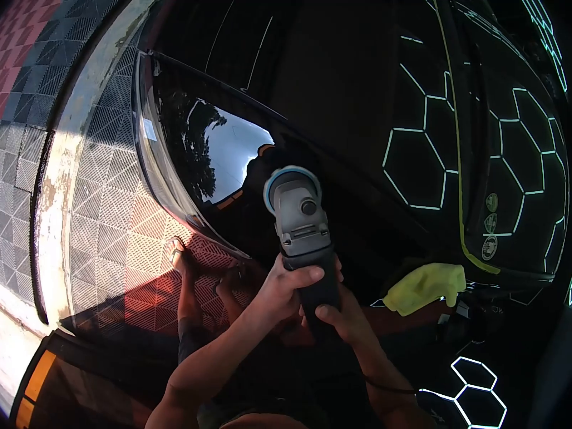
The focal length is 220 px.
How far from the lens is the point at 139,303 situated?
98.4 cm

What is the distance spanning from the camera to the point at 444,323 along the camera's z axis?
94.29 inches

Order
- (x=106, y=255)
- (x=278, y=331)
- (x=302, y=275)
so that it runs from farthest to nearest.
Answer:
(x=106, y=255)
(x=278, y=331)
(x=302, y=275)

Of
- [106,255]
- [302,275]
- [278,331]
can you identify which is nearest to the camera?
[302,275]

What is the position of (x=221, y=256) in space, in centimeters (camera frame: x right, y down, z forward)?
(-32.9, 21.9, 108.4)

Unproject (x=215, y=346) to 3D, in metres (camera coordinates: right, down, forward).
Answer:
(-0.105, 0.199, 0.276)

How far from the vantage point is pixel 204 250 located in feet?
3.479

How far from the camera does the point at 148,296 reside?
39.22 inches

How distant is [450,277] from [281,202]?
0.410 metres

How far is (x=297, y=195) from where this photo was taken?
0.837ft

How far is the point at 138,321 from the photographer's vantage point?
0.976 metres

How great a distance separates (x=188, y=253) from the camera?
40.16 inches

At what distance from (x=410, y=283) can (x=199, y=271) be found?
1000 millimetres

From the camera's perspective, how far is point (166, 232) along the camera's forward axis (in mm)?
987

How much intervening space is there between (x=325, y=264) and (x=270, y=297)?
0.085 metres

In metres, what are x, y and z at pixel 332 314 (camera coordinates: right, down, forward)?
(0.061, 0.131, 0.263)

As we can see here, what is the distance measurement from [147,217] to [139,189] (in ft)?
0.500

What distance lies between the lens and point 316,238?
24.5 centimetres

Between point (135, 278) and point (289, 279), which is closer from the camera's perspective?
point (289, 279)

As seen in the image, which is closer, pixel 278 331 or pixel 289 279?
pixel 289 279

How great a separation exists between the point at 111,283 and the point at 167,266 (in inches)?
15.79

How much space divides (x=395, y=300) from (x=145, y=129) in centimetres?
68.1
